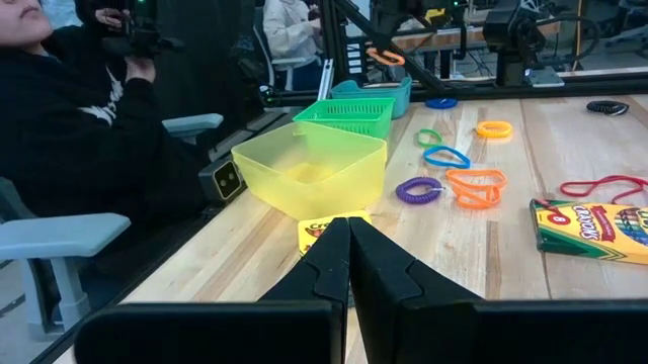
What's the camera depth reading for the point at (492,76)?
727 millimeters
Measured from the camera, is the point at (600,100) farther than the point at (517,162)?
yep
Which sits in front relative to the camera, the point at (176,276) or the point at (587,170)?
the point at (176,276)
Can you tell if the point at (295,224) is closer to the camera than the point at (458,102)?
yep
